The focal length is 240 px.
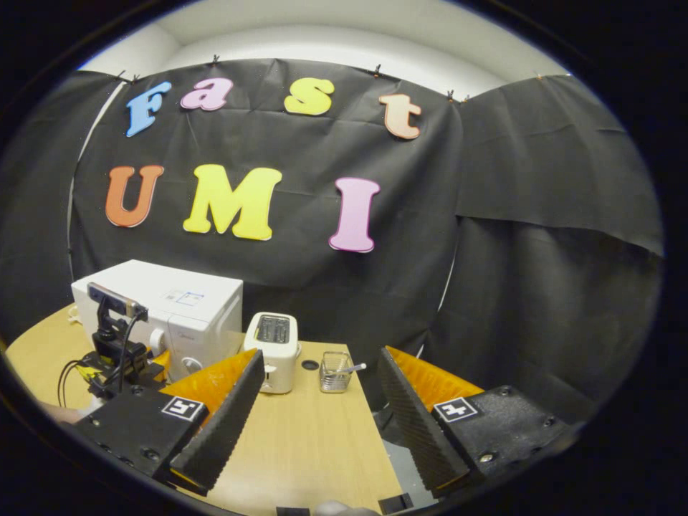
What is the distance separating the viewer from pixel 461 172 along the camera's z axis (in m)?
0.874

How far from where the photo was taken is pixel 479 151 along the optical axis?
29.73 inches

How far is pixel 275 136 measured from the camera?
75.9 centimetres

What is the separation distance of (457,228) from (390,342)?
0.643m

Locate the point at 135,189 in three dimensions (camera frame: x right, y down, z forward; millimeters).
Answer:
(-869, -349, 626)

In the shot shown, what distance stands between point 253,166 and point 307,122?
304 mm

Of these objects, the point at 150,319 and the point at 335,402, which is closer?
the point at 150,319

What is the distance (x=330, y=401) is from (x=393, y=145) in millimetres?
1036

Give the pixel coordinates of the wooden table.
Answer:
(312, 443)

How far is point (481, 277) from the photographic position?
2.434ft

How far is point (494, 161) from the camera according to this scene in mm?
689

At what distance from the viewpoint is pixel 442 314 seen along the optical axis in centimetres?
91.5

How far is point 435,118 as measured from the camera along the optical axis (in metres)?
0.820

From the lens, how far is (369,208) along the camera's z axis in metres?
0.833

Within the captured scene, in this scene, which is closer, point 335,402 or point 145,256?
point 335,402

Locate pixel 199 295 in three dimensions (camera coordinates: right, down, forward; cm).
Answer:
(-33.5, 9.9, 45.1)

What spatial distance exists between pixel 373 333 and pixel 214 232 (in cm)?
80.5

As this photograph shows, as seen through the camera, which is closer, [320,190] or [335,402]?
[335,402]
